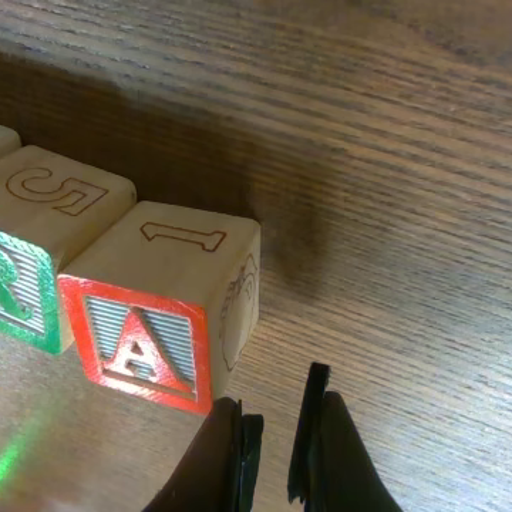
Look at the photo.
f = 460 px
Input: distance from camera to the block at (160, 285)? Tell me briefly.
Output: Maybe 82 mm.
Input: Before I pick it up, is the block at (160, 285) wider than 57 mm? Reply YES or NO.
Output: NO.
